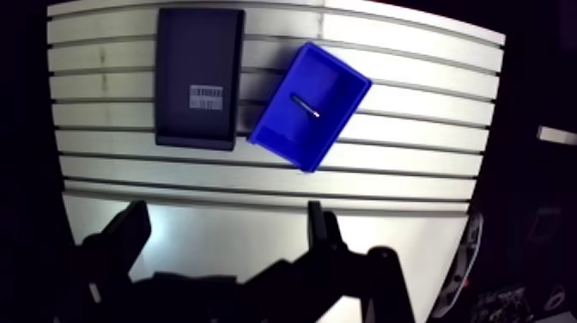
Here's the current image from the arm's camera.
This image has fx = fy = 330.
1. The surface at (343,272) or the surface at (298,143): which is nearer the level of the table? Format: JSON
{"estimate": "surface at (298,143)"}
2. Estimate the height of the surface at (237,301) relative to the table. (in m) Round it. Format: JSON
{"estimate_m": 0.43}
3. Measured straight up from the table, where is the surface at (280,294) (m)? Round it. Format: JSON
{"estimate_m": 0.42}
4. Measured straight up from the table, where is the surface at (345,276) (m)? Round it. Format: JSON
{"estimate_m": 0.40}
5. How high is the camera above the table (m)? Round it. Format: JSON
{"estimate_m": 0.49}
